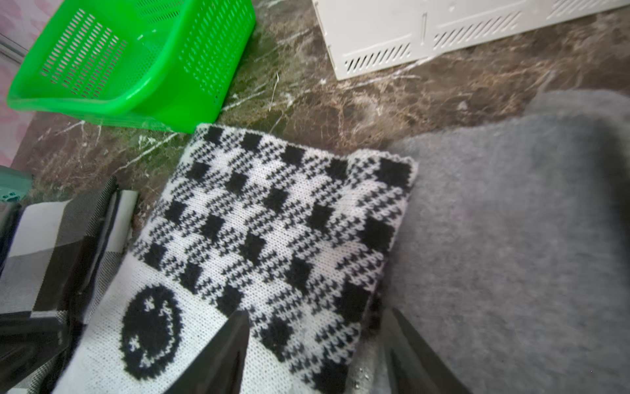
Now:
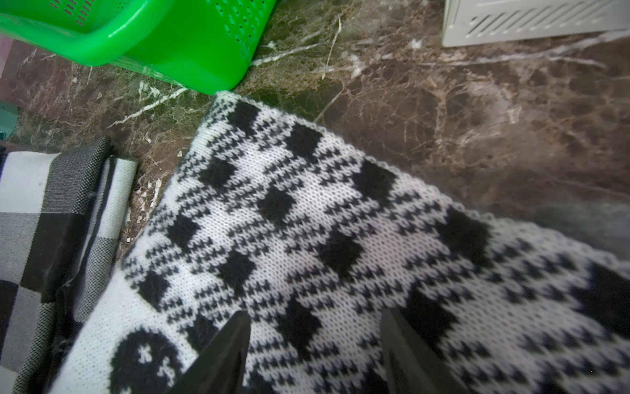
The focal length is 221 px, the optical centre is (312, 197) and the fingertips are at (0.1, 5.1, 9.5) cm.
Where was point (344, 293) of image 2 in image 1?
[278, 220]
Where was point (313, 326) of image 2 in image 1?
[261, 244]
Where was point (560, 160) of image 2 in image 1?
[405, 130]
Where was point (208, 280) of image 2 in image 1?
[194, 238]
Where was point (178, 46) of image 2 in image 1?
[171, 101]
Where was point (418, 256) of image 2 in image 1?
[317, 187]
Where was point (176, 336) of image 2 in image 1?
[172, 283]
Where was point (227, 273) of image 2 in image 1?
[206, 230]
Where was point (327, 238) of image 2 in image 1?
[268, 193]
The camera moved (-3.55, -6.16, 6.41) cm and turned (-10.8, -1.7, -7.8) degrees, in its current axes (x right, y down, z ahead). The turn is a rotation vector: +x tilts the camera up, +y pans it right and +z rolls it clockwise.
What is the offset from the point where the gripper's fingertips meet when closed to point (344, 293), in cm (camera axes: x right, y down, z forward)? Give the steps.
In image 1: (278, 220)
Lens distortion: small
Without the rotation = (278, 220) rotated by (10.8, 1.7, 7.8) degrees = (285, 174)
Parallax in y = 174 - 293 = -119 px
Pixels from centre = 174 - 197 = -23 px
Depth = (focal length × move down - pixels from centre × move ahead) / parallax = (221 × (-6.16) - (-23) × 6.41) / (-119) = (-1361.36 - (-147.43)) / (-119) = -1213.93 / (-119) = 10.2 cm
Right of the camera ≈ 1.5 cm
Down from the camera ≈ 4.1 cm
From the fingertips = (right, down, depth) - fingertips = (1.5, 4.1, 10.2) - (0.1, 5.1, 9.5) = (1.4, -1.0, 0.7) cm
Between the fingers? maybe
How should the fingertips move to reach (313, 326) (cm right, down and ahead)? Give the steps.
In image 1: (261, 244)
Lens distortion: small
Without the rotation = (261, 244) rotated by (10.8, 1.7, 7.8) degrees = (266, 195)
Parallax in y = 195 - 326 = -131 px
Pixels from centre = 195 - 197 = -2 px
Depth = (focal length × move down - pixels from centre × move ahead) / parallax = (221 × (-6.16) - (-2) × 6.41) / (-131) = (-1361.36 - (-12.82)) / (-131) = -1348.54 / (-131) = 10.3 cm
Right of the camera ≈ 0.1 cm
Down from the camera ≈ 5.6 cm
From the fingertips = (right, down, depth) - fingertips = (0.1, 5.6, 10.3) - (0.1, 5.1, 9.5) = (0.0, 0.5, 0.8) cm
Between the fingers? yes
